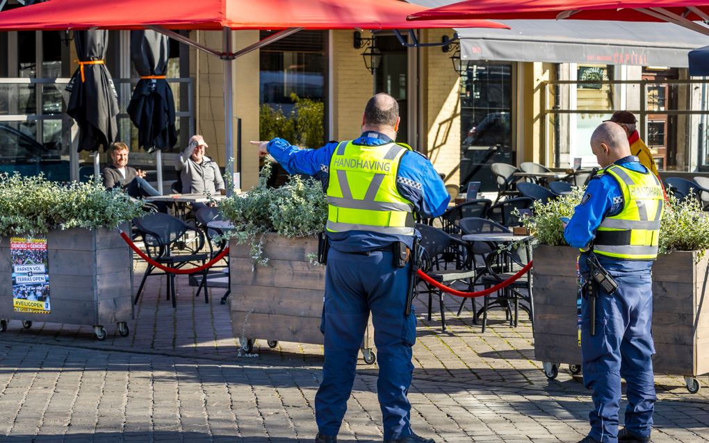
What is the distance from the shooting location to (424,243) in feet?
50.2

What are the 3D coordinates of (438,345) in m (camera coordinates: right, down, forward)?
(0.64, 0.95, 13.93)

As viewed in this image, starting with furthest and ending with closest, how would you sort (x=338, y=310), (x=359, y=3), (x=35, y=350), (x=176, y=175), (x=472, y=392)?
(x=176, y=175) > (x=359, y=3) > (x=35, y=350) > (x=472, y=392) > (x=338, y=310)

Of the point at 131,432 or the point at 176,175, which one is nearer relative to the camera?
the point at 131,432

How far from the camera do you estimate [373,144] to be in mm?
9252

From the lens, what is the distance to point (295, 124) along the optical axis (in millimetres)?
28737

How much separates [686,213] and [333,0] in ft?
18.7

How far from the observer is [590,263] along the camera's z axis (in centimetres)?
928

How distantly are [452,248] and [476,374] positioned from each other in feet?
20.3

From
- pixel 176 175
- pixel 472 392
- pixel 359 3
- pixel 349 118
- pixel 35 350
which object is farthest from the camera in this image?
pixel 349 118

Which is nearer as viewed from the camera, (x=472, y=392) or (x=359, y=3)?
(x=472, y=392)

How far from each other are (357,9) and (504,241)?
8.04ft

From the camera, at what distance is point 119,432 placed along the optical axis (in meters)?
9.96

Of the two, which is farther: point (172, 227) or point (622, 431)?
point (172, 227)

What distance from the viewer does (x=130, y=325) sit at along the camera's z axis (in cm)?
1524

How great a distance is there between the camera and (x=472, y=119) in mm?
30845

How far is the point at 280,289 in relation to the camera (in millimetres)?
12874

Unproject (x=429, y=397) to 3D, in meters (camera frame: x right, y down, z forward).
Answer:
(0.47, 1.10, 11.31)

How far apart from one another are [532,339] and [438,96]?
15.7 m

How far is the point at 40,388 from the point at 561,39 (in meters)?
12.1

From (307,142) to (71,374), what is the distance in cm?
1674

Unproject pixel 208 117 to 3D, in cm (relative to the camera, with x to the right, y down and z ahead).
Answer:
(-221, -158, 2748)

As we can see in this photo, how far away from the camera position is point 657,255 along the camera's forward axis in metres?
10.7
